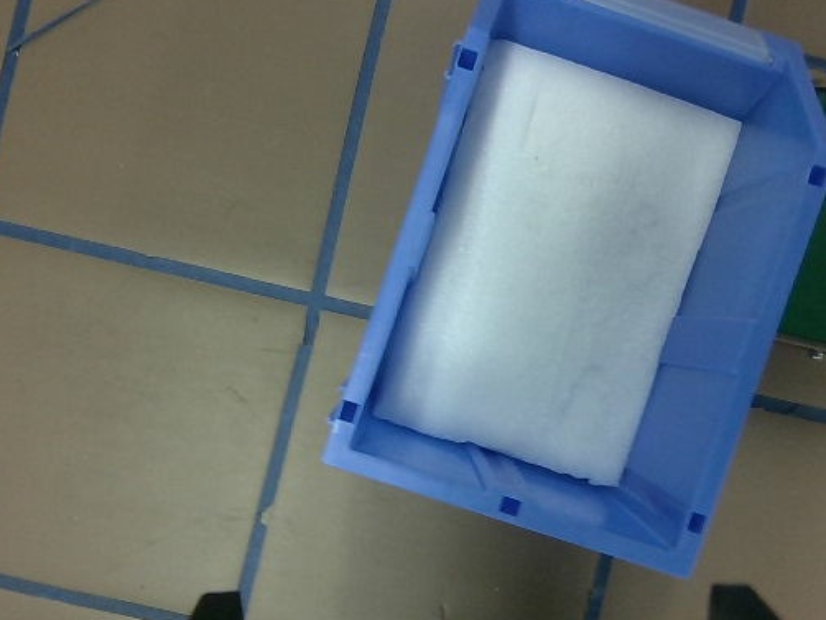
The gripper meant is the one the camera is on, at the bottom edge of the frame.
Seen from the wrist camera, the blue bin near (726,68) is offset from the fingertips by 17.9 cm right.
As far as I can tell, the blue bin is 47.0 cm from the camera.
